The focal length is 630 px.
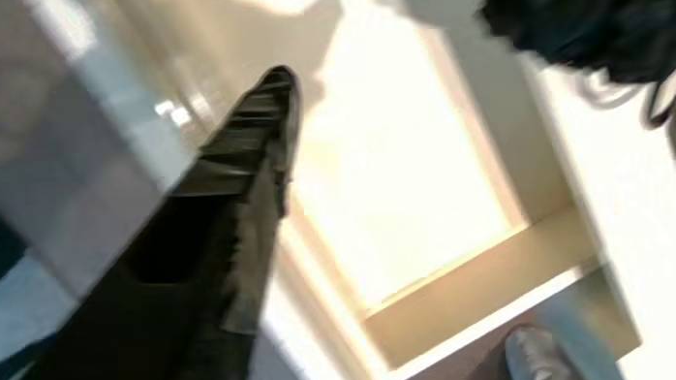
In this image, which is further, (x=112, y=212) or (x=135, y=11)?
(x=112, y=212)

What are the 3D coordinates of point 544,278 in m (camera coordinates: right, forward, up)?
(0.145, 0.431, -0.062)

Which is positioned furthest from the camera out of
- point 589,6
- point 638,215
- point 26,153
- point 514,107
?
point 26,153

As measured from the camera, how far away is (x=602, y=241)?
34.5 centimetres

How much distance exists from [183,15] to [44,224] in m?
0.428

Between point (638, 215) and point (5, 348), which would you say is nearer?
point (638, 215)

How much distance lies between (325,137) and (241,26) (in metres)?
0.088

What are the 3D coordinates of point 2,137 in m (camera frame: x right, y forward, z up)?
(-0.330, 0.674, 0.055)

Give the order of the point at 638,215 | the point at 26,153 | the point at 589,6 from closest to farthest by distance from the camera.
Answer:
1. the point at 589,6
2. the point at 638,215
3. the point at 26,153

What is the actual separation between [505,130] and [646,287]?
14.3 cm

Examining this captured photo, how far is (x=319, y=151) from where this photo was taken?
419 millimetres

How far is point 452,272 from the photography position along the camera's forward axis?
0.477m

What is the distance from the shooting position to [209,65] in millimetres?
384

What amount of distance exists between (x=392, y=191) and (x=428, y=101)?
6.9 centimetres

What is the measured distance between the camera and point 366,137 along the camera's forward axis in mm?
422

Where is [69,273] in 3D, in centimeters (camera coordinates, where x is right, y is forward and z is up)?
(-28.7, 73.9, -8.8)

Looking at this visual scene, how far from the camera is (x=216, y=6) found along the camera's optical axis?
14.68 inches

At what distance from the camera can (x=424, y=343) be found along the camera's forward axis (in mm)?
441

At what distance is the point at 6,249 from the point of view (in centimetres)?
71.8

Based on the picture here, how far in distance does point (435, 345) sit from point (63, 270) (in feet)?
1.542

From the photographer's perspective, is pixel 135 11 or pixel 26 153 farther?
pixel 26 153

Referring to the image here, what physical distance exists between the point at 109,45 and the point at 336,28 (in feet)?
0.450

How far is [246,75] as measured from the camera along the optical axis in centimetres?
38.9
